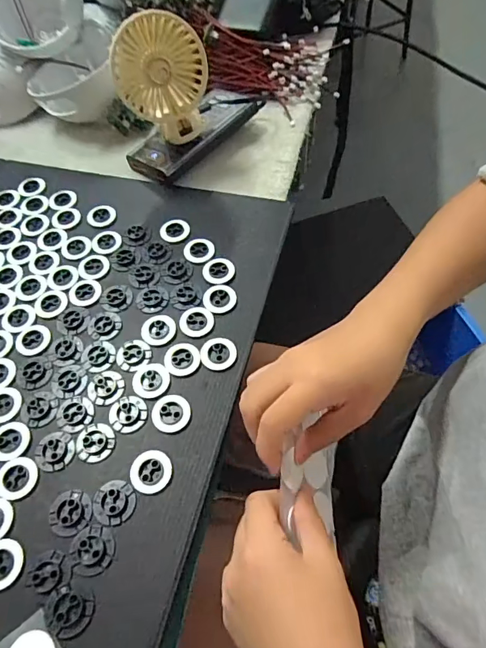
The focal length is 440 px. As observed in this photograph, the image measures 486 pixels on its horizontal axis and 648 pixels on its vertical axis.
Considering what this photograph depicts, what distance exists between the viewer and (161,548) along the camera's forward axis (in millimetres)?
279

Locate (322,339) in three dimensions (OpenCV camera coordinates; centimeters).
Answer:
(5.2, 1.0, 28.6)

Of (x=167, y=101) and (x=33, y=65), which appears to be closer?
(x=167, y=101)

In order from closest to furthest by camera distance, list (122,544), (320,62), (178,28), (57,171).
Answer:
(122,544), (178,28), (57,171), (320,62)

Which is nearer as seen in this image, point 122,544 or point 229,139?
point 122,544

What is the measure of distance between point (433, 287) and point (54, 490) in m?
0.30

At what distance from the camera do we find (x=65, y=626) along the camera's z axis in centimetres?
25.3

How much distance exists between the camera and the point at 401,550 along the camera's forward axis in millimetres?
385

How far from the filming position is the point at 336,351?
271 mm

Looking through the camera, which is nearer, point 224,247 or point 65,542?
point 65,542

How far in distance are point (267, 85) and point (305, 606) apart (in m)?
0.56

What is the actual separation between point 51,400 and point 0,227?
0.676 feet

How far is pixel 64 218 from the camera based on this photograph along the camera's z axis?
436mm

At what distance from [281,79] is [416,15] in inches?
90.26

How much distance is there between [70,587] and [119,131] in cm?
45.4

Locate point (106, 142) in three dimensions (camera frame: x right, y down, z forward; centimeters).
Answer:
(-16.2, -21.5, 51.9)

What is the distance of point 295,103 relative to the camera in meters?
0.55

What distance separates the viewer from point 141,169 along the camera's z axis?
0.47 m

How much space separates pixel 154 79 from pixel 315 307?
59.9cm

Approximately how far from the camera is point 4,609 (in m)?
0.26

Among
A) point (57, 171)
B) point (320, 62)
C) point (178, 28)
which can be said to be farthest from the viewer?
point (320, 62)

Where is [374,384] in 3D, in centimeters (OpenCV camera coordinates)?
(8.2, 3.8, 27.3)

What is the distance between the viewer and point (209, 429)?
31.8cm
